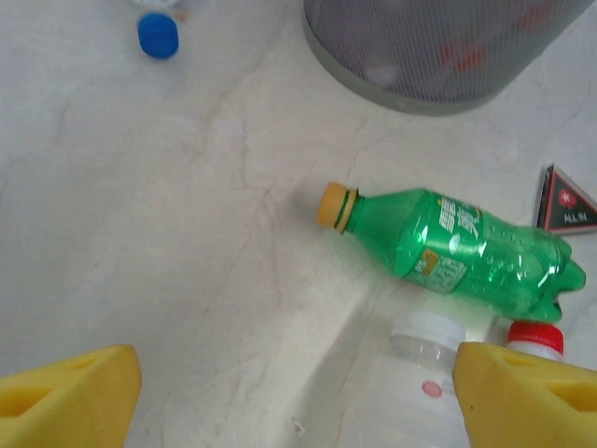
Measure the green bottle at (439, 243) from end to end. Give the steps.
Real size ≈ 15.9 cm
Edge pixels: (321, 202), (572, 290)
Apparent size = √((572 - 321)² + (290 - 202)²) = 266 px
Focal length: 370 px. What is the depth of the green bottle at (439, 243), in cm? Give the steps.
Depth = focal length × real size / apparent size = 370 × 15.9 / 266 = 22.1 cm
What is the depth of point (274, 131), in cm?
29.6
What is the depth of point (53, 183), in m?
0.261
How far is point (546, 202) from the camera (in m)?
0.290
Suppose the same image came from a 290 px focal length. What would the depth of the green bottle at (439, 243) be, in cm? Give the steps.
Depth = focal length × real size / apparent size = 290 × 15.9 / 266 = 17.3 cm
